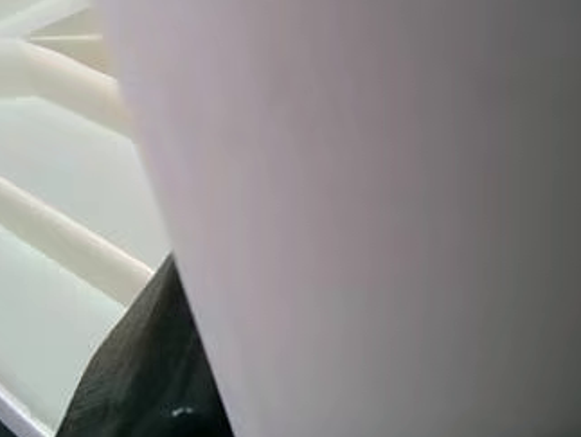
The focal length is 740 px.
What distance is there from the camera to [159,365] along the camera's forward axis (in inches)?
2.61

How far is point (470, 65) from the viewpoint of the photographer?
47 millimetres

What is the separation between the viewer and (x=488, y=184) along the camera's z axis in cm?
5.2

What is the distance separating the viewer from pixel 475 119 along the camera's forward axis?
0.050m

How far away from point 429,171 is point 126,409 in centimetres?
3.2

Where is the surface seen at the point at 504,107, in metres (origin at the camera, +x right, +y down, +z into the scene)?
(0.015, -0.008, 0.049)

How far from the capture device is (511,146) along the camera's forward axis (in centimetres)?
5.0

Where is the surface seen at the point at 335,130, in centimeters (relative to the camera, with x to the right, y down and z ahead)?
(0.3, -0.6, 5.2)

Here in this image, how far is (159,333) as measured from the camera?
69mm

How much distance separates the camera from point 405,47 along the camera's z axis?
48mm

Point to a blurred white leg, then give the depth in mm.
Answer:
[470, 126], 50 mm

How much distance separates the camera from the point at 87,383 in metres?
0.067
